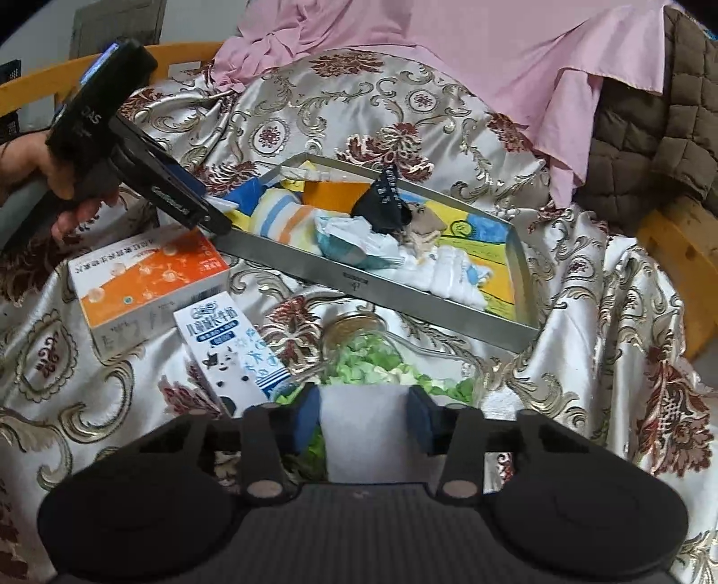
Which of the patterned bedspread @ (605, 359) and the orange box @ (152, 287) is at the front, depth-wise? -> orange box
Range to the point at (439, 371)? I need it in centimetres. Roughly is fine. -> 23
Camera-to-milk carton @ (229, 346) range? I need it in centimetres. Roughly is fine. -> 23
Can you see whether the point at (623, 264) or the point at (168, 84) is farther from the camera? -> point at (168, 84)
How much more remote from the camera is the point at (339, 38) than the point at (93, 276)? I need it in centimetres. Roughly is fine. -> 56
distance camera the point at (147, 338)
I need it in centimetres. Roughly is fine. -> 23
